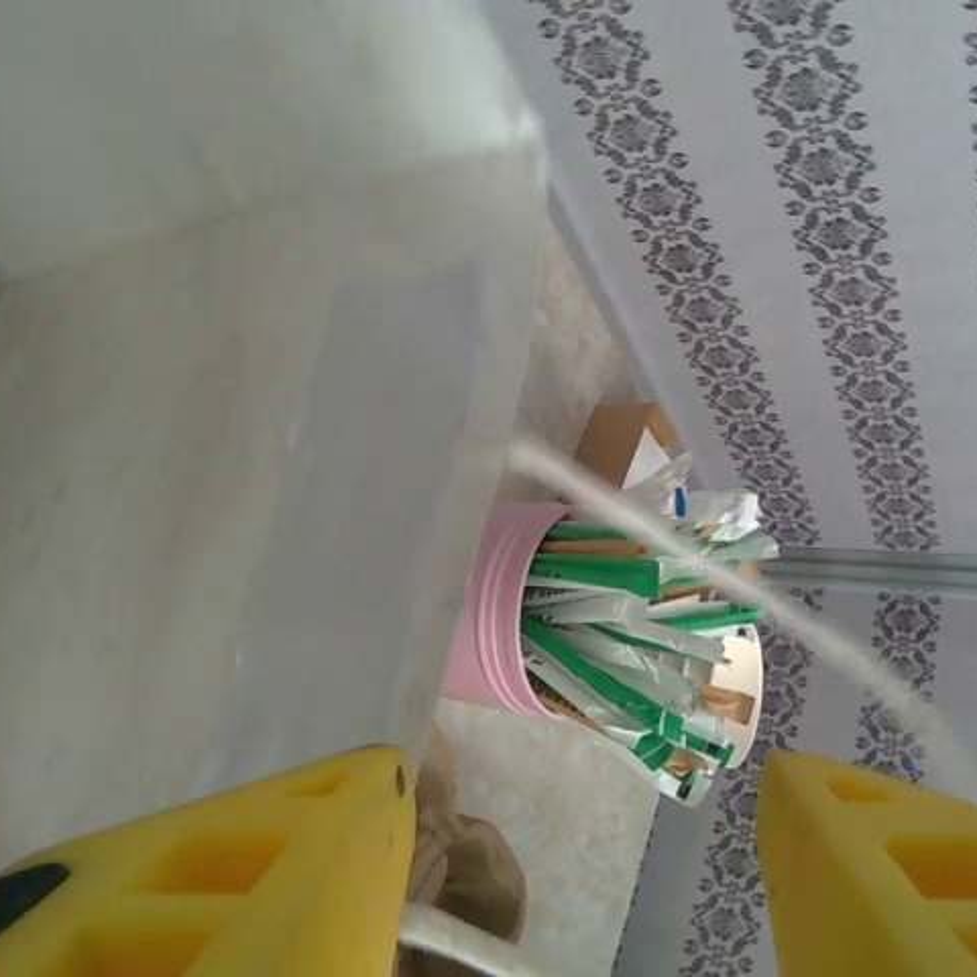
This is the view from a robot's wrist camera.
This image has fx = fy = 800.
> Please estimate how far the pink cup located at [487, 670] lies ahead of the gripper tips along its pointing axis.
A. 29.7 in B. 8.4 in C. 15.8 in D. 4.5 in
B. 8.4 in
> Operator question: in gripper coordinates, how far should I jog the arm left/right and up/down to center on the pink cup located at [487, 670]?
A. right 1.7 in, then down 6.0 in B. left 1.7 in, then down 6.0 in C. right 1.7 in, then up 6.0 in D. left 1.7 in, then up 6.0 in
B. left 1.7 in, then down 6.0 in
